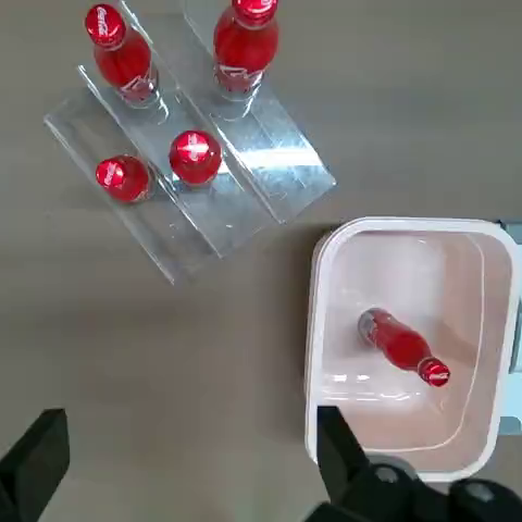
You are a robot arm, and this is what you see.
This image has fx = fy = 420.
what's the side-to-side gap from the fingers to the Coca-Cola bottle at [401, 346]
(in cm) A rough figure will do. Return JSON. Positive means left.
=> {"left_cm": -23}
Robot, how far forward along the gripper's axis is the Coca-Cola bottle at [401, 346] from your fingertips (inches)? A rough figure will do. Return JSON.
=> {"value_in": 14}
